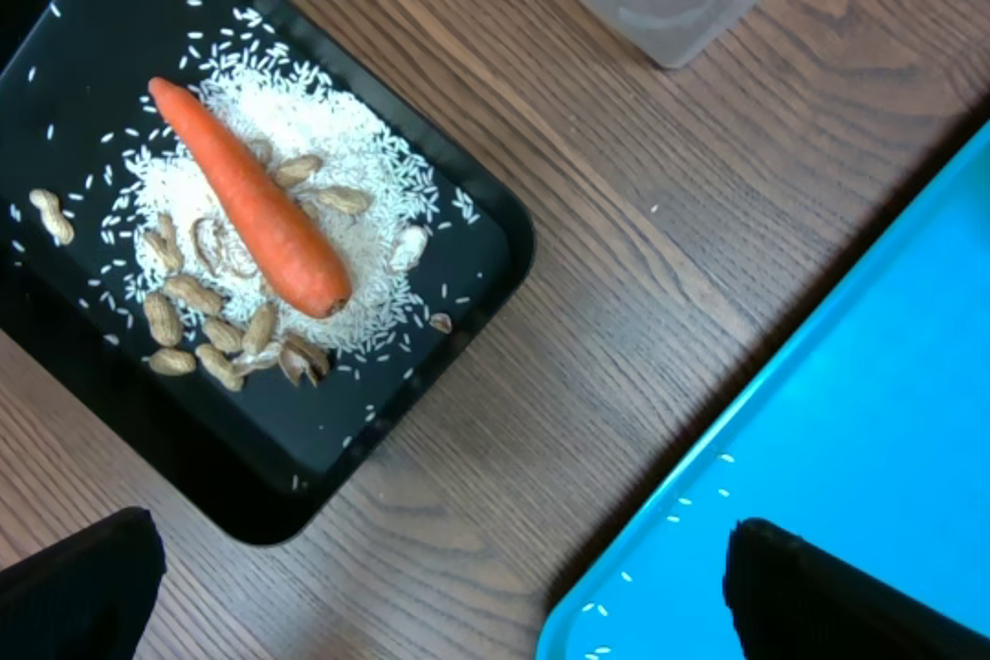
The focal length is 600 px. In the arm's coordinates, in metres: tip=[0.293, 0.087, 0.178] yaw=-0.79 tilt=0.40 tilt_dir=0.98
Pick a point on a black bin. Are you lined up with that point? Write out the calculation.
Black bin: pixel (43, 110)
Where the gripper would land: (477, 381)
Offset right in the image ≈ -0.208 m
Offset up in the image ≈ 0.126 m
Image right, in the arm's axes = (cos(yaw), sin(yaw)) = (cos(-0.79), sin(-0.79)) = (0.704, -0.710)
Image up, in the arm's axes = (-sin(yaw), cos(yaw)) = (0.710, 0.704)
Move = offset right * image right + offset up * image up = -0.208 * (0.704, -0.710) + 0.126 * (0.710, 0.704) = (-0.057, 0.236) m
New position = tip + move = (0.293, 0.087) + (-0.057, 0.236) = (0.236, 0.323) m
Length of the move = sqrt((-0.057)^2 + 0.236^2) = 0.243 m
Lined up (within 0.02 m)? 0.243 >= 0.02, so no
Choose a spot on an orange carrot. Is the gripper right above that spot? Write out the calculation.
Orange carrot: pixel (252, 191)
Where the gripper would land: (477, 381)
Offset right in the image ≈ -0.092 m
Offset up in the image ≈ 0.082 m
Image right, in the arm's axes = (cos(yaw), sin(yaw)) = (cos(-0.79), sin(-0.79)) = (0.704, -0.710)
Image up, in the arm's axes = (-sin(yaw), cos(yaw)) = (0.710, 0.704)
Move = offset right * image right + offset up * image up = -0.092 * (0.704, -0.710) + 0.082 * (0.710, 0.704) = (-0.007, 0.123) m
New position = tip + move = (0.293, 0.087) + (-0.007, 0.123) = (0.286, 0.210) m
Length of the move = sqrt((-0.007)^2 + 0.123^2) = 0.123 m
Lined up (within 0.02 m)? 0.123 >= 0.02, so no
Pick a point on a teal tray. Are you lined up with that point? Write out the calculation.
Teal tray: pixel (884, 369)
Where the gripper would land: (477, 381)
Offset right in the image ≈ 0.175 m
Offset up in the image ≈ 0.010 m
Image right, in the arm's axes = (cos(yaw), sin(yaw)) = (cos(-0.79), sin(-0.79)) = (0.704, -0.710)
Image up, in the arm's axes = (-sin(yaw), cos(yaw)) = (0.710, 0.704)
Move = offset right * image right + offset up * image up = 0.175 * (0.704, -0.710) + 0.010 * (0.710, 0.704) = (0.130, -0.117) m
New position = tip + move = (0.293, 0.087) + (0.130, -0.117) = (0.423, -0.030) m
Length of the move = sqrt(0.130^2 + (-0.117)^2) = 0.175 m
Lined up (within 0.02 m)? 0.175 >= 0.02, so no
